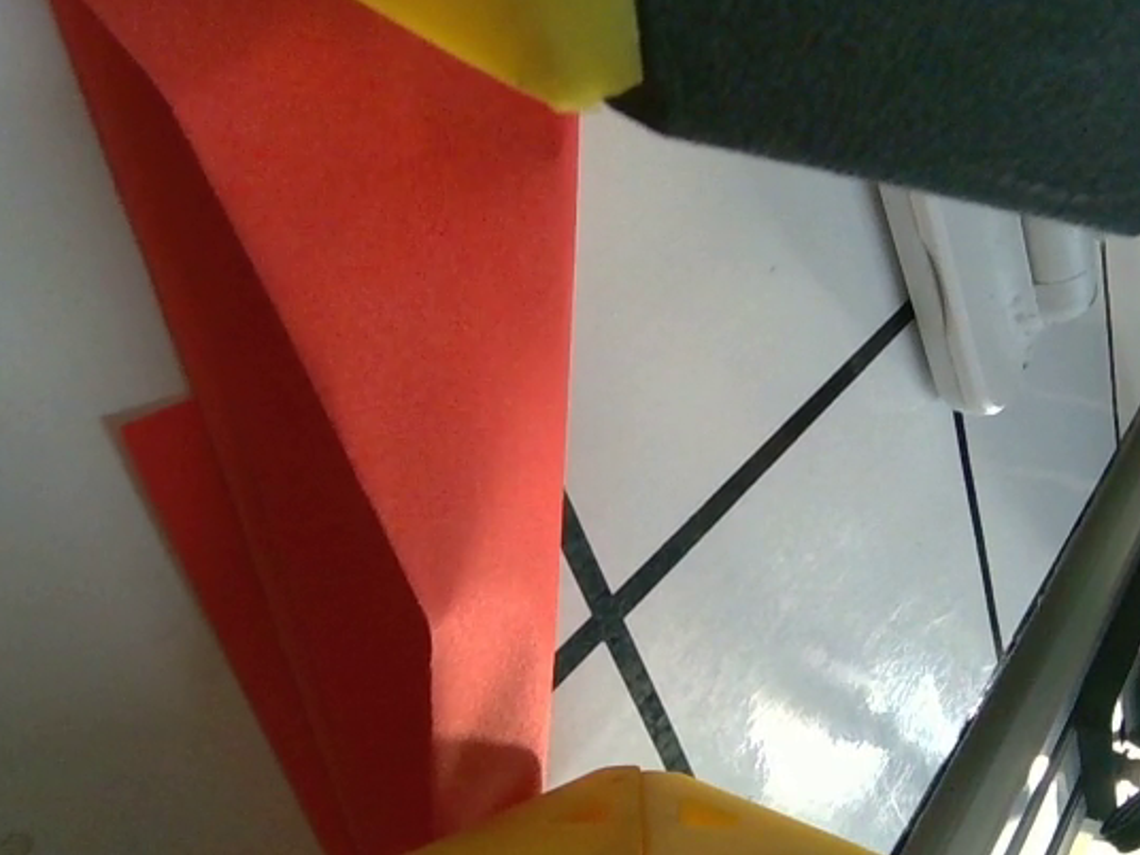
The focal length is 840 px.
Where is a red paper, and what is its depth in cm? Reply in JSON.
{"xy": [351, 209], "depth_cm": 7.0}
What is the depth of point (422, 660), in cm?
7.7
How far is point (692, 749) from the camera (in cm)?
12.3
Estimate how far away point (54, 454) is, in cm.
6.3
